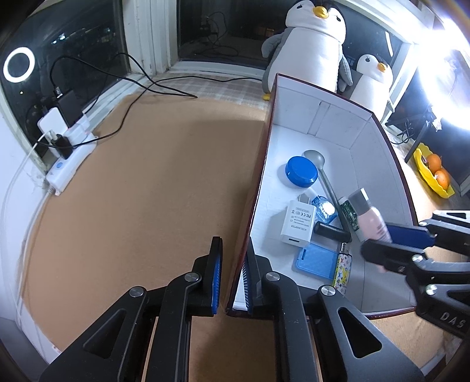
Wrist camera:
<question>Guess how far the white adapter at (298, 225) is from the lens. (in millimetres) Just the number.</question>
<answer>186</answer>
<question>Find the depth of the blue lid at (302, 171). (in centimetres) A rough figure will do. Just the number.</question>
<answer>24</answer>
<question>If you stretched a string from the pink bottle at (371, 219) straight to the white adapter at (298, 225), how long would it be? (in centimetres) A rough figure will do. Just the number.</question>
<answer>9</answer>
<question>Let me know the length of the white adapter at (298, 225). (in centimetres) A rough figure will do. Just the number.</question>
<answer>5</answer>
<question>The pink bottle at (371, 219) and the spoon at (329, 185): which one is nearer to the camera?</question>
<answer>pink bottle</answer>
